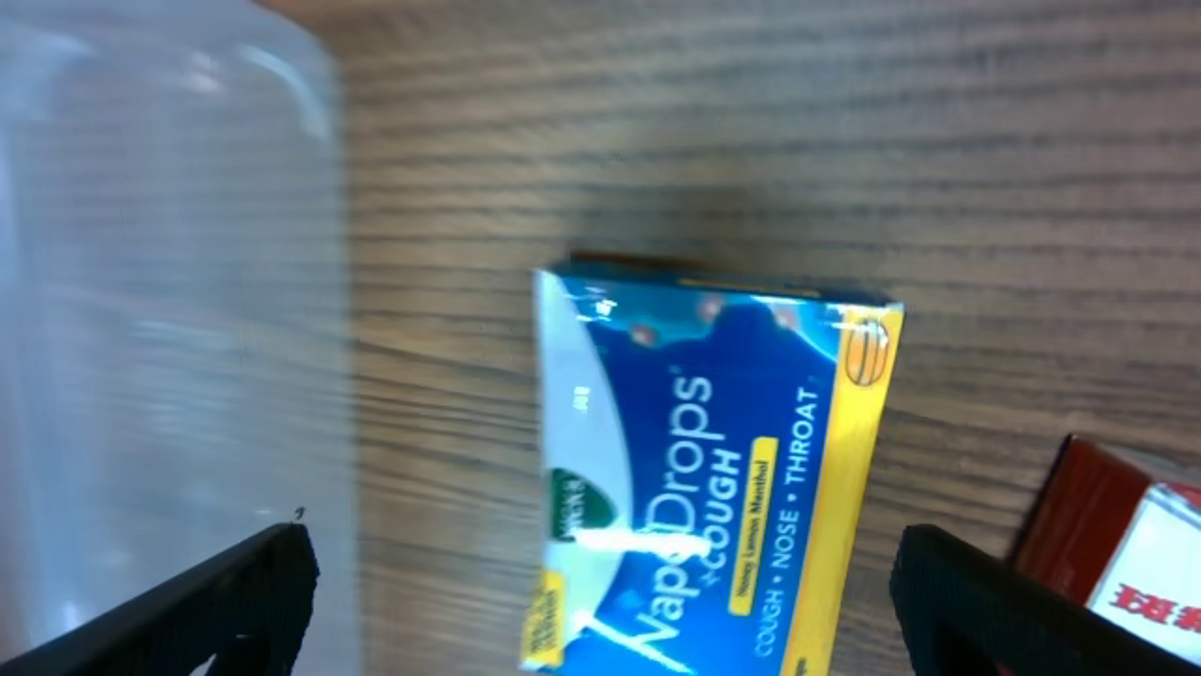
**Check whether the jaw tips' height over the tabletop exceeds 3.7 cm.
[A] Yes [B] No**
[A] Yes

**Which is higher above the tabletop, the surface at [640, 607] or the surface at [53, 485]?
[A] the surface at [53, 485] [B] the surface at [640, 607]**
[B] the surface at [640, 607]

